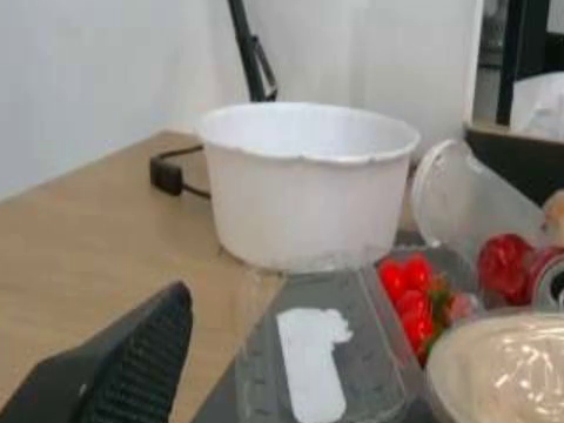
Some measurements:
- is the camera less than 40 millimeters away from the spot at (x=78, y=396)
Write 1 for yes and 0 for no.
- 0
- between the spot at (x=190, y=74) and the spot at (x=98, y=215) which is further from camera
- The spot at (x=190, y=74) sits farther back.
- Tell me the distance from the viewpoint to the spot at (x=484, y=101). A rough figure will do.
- About 2284 millimeters.
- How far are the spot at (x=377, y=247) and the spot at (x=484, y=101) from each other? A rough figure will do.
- approx 1958 millimeters
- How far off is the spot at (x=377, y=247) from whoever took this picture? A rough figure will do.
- The depth is 515 millimeters.
